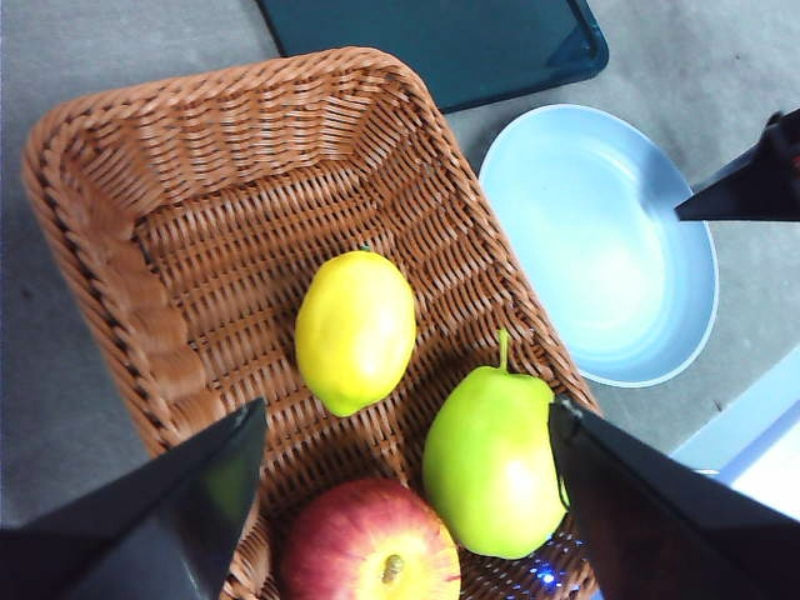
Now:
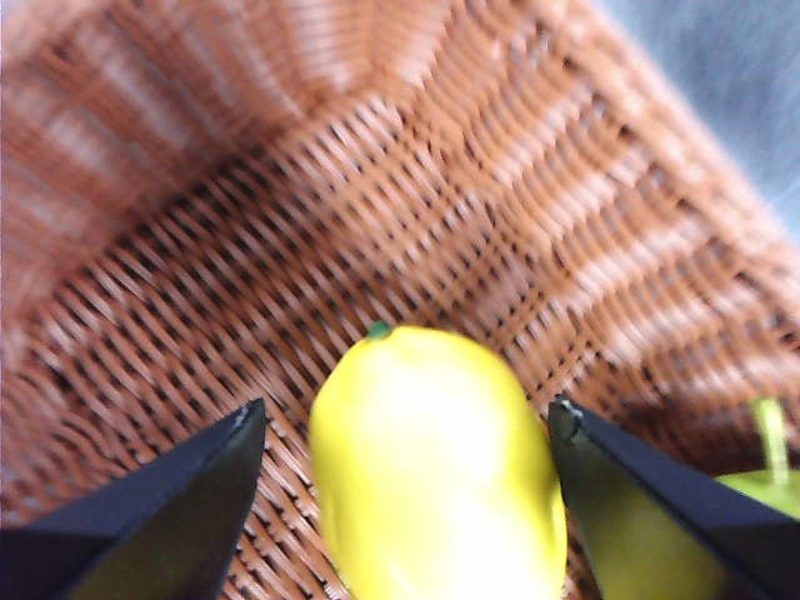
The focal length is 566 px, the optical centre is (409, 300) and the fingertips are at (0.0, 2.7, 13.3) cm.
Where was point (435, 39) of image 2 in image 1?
[390, 148]
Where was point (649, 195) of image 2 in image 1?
[471, 239]
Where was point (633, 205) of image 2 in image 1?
[464, 243]
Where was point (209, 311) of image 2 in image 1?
[241, 246]
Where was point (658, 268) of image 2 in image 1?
[471, 277]
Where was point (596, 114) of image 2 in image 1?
[455, 197]
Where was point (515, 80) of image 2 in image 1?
[423, 176]
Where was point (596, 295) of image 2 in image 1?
[441, 291]
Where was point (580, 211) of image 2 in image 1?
[441, 244]
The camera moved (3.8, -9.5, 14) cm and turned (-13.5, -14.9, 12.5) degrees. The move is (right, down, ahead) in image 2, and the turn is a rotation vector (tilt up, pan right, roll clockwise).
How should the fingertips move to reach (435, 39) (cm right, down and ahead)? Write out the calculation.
Match in image 1: (390, 148)
Lens distortion: small
Without the rotation = (390, 148) rotated by (13.5, 14.9, -12.5) degrees = (492, -20)
Disparity in y = -20 - 39 = -59 px
Pixels from centre = -20 - 300 = -320 px
Depth = (focal length * move down - pixels from centre * move ahead) / disparity = (566 * (-9.5) - (-320) * 14) / (-59) = (-5377 - (-4480)) / (-59) = -897 / (-59) = 15.2 cm
Right of the camera = (x - centre x) * depth / focal length = (435 - 409) * 15.2 / 566 = 0.7 cm
Down from the camera = (y - centre y) * depth / focal length = (39 - 300) * 15.2 / 566 = -7.0 cm
Offset = (right, down, depth) - fingertips = (0.7, -7.0, 15.2) - (0.0, 2.7, 13.3) = (0.7, -9.7, 1.9) cm
If I closed now, would that point be between the fingertips? no
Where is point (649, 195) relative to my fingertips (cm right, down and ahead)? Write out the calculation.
Match in image 1: (471, 239)
Lens distortion: small
Without the rotation = (471, 239) rotated by (13.5, 14.9, -12.5) degrees = (603, 58)
Disparity in y = 58 - 195 = -137 px
Pixels from centre = 58 - 300 = -242 px
Depth = (focal length * move down - pixels from centre * move ahead) / disparity = (566 * (-9.5) - (-242) * 14) / (-137) = (-5377 - (-3388)) / (-137) = -1989 / (-137) = 14.5 cm
Right of the camera = (x - centre x) * depth / focal length = (649 - 409) * 14.5 / 566 = 6.1 cm
Down from the camera = (y - centre y) * depth / focal length = (195 - 300) * 14.5 / 566 = -2.7 cm
Offset = (right, down, depth) - fingertips = (6.1, -2.7, 14.5) - (0.0, 2.7, 13.3) = (6.1, -5.4, 1.2) cm
If I closed now, would that point be between the fingertips? no
